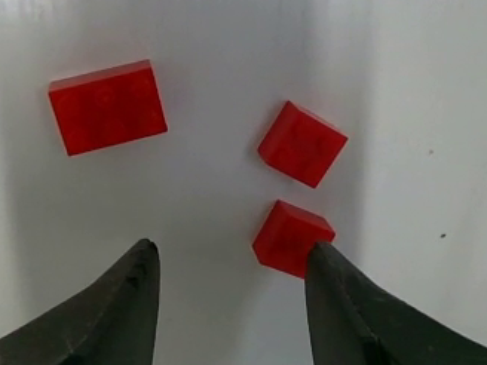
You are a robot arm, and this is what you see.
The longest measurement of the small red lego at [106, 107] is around 2 cm.
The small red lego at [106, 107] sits 13 cm from the camera.
